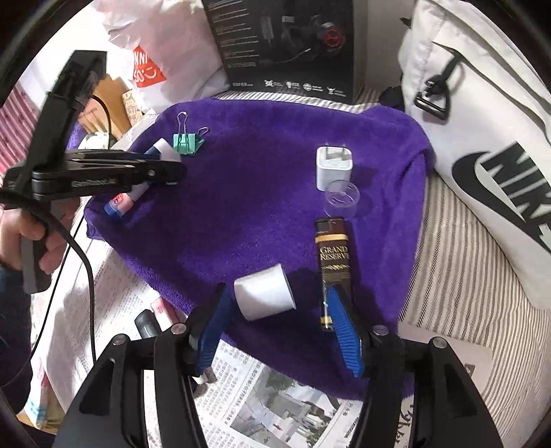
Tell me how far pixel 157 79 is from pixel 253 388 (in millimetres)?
414

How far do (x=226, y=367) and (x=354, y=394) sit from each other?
90mm

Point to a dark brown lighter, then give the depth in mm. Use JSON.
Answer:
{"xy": [334, 262], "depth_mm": 136}

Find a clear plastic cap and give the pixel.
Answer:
(341,198)

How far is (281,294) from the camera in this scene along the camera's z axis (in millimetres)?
117

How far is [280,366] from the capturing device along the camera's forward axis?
0.10 m

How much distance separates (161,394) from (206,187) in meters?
0.19

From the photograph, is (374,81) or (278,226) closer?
(278,226)

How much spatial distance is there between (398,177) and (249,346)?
0.17m

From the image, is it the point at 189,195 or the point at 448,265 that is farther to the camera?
the point at 189,195

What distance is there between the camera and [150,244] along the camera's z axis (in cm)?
18.0

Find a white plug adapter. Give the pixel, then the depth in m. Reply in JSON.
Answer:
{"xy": [334, 165], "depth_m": 0.151}

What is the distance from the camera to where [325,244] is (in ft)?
0.47

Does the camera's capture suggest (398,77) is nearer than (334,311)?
No

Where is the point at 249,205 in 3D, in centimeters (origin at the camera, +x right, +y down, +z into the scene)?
(-2.6, -2.6, 18.1)

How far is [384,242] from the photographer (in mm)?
145

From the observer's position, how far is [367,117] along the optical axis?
0.547 feet

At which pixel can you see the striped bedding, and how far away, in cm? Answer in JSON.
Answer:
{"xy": [455, 276], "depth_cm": 12.8}

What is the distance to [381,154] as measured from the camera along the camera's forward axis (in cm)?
17.2

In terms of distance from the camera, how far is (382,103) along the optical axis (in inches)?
9.15

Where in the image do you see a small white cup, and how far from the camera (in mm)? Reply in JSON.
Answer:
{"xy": [265, 296], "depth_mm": 118}

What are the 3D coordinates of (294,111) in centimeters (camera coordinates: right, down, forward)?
(1.5, -12.8, 19.4)
